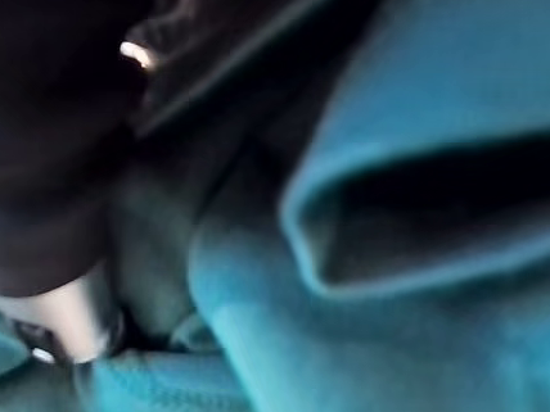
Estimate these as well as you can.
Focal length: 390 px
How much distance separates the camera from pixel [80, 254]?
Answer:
0.072 m.
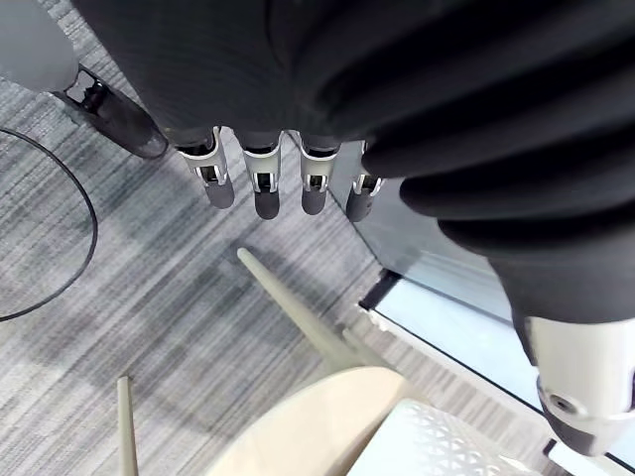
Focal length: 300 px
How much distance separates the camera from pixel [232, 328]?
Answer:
0.707 m.
